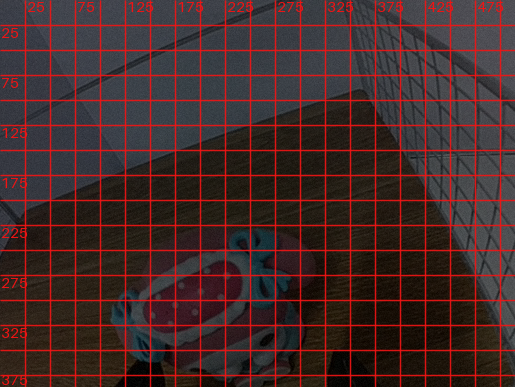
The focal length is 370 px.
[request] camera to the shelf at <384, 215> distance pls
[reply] ~14.6 centimeters.
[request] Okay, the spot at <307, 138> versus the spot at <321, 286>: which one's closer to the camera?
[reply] The spot at <321, 286>.
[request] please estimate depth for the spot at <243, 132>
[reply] ~23.4 centimeters.
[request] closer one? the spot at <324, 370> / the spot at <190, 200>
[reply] The spot at <324, 370>.
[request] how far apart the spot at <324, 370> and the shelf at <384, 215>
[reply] ~6.8 centimeters.
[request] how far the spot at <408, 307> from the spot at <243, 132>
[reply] ~15.5 centimeters.
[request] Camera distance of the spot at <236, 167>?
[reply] ~20.8 centimeters.
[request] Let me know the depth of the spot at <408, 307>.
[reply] ~11.4 centimeters.
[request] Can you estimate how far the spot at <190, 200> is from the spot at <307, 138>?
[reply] ~7.4 centimeters.
